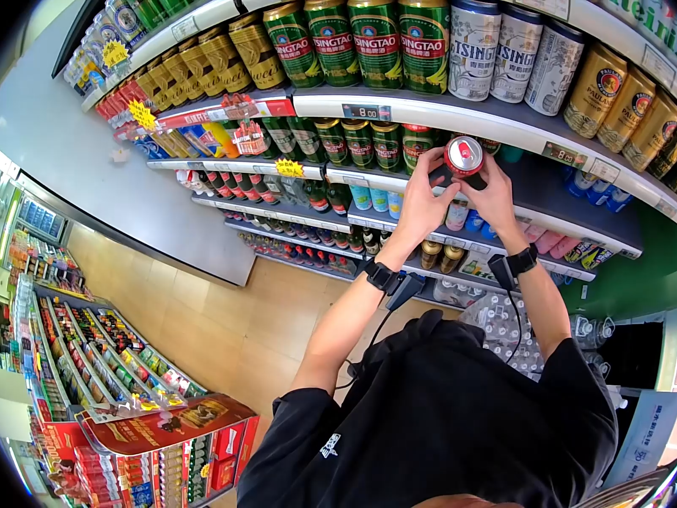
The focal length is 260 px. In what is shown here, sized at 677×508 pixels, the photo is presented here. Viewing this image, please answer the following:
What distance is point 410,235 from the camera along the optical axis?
38.8cm

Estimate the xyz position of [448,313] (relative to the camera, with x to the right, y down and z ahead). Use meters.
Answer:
(0.703, 0.385, 1.554)

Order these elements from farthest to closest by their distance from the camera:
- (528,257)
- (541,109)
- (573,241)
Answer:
1. (573,241)
2. (528,257)
3. (541,109)

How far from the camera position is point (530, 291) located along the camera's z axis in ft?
1.213

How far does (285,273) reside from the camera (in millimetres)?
1836

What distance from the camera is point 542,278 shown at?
348mm

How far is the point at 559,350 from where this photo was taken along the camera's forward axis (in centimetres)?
27.2

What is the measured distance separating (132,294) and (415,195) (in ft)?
9.576

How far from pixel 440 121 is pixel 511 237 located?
0.231m

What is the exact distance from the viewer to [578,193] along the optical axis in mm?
407

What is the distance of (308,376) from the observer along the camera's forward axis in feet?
1.191

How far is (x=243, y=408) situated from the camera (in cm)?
146.4

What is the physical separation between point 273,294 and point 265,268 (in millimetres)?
218

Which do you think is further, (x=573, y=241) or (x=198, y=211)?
(x=198, y=211)

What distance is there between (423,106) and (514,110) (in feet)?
0.487

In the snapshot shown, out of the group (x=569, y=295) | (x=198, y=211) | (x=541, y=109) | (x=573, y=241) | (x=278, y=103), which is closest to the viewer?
(x=541, y=109)

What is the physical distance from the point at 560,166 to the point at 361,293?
0.584 m

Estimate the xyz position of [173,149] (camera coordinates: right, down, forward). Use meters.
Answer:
(-0.577, -0.357, 0.725)

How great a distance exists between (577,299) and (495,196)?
95.4cm

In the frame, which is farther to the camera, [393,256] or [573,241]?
[573,241]

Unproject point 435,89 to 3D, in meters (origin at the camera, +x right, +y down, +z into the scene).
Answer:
(0.138, -0.240, 0.308)

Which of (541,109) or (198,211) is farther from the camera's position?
(198,211)

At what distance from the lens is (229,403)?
4.785ft
